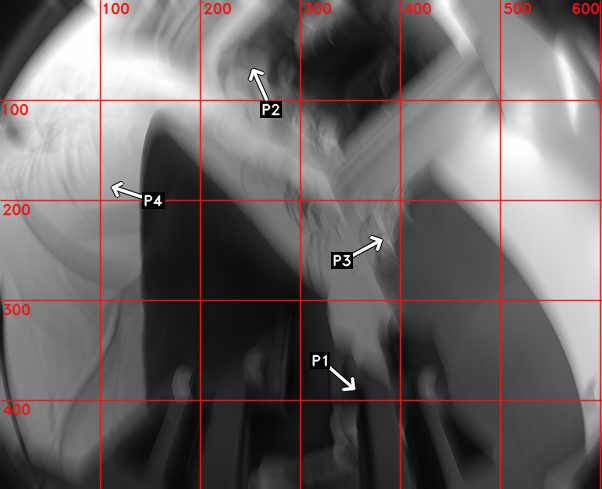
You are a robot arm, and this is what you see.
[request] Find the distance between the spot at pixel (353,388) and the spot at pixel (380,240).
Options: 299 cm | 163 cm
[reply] 163 cm
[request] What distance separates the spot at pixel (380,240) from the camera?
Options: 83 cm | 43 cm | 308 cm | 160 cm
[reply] 160 cm
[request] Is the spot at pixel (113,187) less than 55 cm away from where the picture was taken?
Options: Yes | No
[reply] Yes
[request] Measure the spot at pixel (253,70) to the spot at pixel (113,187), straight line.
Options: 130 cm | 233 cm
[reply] 130 cm
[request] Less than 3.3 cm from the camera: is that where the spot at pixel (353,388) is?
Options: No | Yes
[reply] No
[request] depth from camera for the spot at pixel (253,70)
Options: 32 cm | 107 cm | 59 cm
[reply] 107 cm
